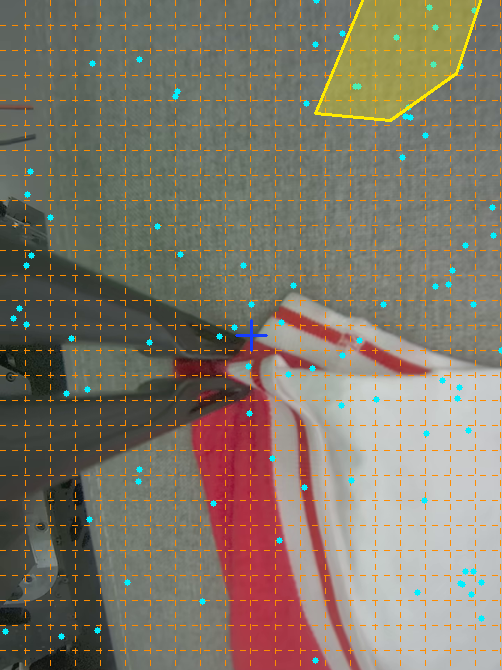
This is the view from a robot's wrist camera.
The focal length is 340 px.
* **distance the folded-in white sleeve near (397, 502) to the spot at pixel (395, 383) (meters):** 0.04
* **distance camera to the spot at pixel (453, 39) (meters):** 0.09
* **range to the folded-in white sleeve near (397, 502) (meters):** 0.10
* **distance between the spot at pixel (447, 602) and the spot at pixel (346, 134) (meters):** 0.14
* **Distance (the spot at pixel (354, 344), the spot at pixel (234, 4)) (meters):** 0.10
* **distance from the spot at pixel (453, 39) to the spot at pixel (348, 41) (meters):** 0.03
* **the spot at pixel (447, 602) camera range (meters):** 0.10
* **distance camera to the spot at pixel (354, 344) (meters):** 0.10
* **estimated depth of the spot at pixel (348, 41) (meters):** 0.09
